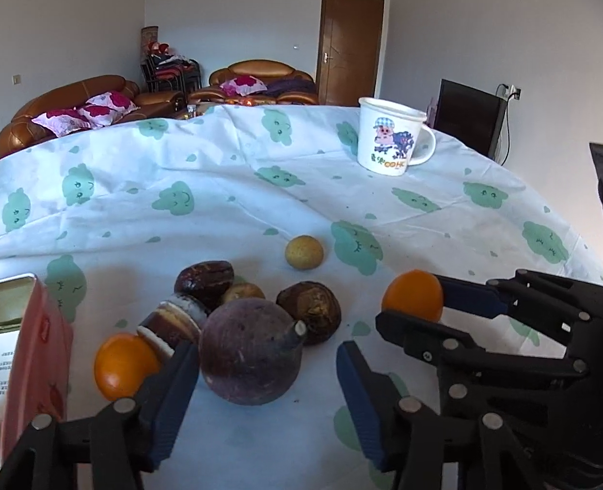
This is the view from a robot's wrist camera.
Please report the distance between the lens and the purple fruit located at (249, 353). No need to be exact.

4 inches.

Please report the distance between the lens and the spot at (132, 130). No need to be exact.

12 inches.

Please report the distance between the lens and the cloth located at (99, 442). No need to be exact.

2 inches.

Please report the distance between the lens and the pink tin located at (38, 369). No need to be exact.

4 inches.

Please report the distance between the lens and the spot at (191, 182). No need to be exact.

12 inches.

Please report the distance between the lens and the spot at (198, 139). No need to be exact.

14 inches.

